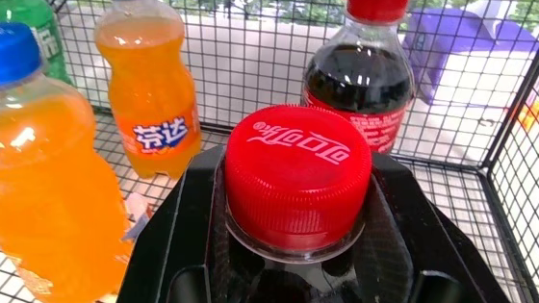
Query: the red cap at (298,162) broader than 1.7 inches
Write 1 for yes and 0 for no.
Result: 0
